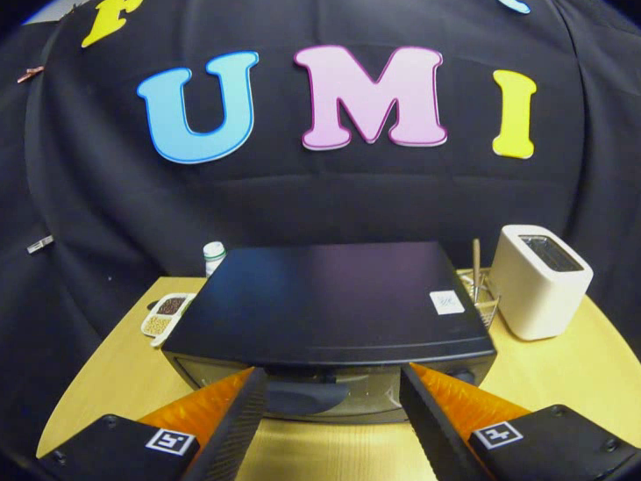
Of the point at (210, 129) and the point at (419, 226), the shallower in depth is the point at (210, 129).
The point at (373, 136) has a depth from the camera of 70 cm.
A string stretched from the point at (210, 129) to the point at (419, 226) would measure 68 cm.
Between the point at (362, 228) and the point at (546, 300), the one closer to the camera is the point at (546, 300).
